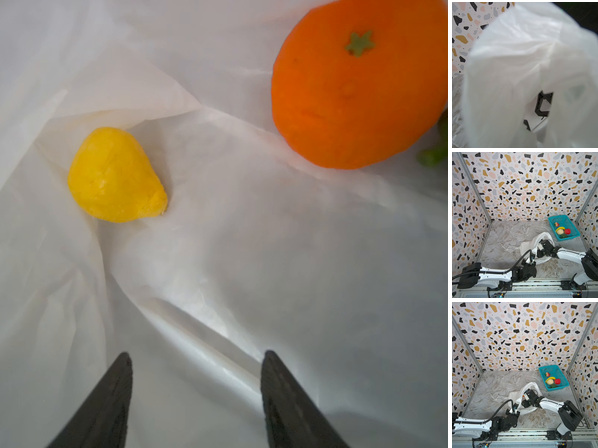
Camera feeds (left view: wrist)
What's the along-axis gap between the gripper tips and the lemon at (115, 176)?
0.074 m
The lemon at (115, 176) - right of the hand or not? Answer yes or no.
No
